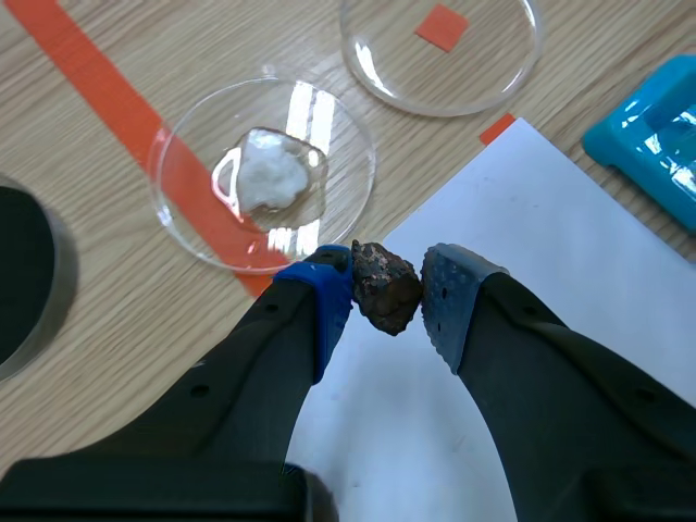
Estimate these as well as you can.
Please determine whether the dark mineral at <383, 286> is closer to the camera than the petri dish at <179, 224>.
yes
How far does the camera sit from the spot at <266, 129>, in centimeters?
approx. 18.6 centimeters
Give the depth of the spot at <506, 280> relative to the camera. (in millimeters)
approx. 106 millimeters
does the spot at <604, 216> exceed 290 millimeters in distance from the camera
no
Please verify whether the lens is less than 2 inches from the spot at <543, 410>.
no
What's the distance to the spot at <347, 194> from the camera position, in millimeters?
approx. 177 millimeters
